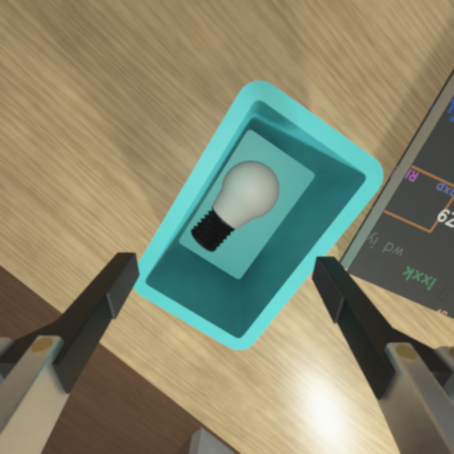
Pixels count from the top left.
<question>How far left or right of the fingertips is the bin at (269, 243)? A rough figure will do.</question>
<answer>Right 4 cm</answer>
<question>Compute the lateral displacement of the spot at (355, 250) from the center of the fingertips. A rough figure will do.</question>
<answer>Right 11 cm</answer>
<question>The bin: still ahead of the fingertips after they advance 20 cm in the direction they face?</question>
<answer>No</answer>
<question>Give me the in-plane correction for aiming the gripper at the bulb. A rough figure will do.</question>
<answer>Right 1 cm / up 1 cm</answer>
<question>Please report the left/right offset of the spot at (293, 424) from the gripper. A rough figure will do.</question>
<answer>Right 7 cm</answer>
